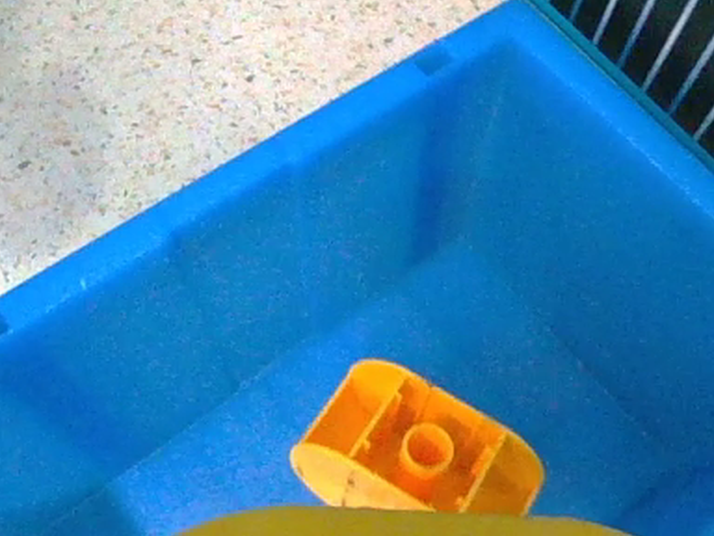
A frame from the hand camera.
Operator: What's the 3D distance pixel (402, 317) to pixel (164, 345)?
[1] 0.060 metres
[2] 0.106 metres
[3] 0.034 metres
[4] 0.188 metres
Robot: 2
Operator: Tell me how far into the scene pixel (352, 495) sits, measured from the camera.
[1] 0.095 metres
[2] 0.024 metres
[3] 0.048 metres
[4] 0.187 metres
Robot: 4
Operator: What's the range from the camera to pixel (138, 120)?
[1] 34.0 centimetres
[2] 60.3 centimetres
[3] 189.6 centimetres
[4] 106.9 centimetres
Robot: 1
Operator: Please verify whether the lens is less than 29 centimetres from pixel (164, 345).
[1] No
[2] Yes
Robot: 2
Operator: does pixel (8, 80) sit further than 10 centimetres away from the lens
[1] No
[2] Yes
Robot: 2
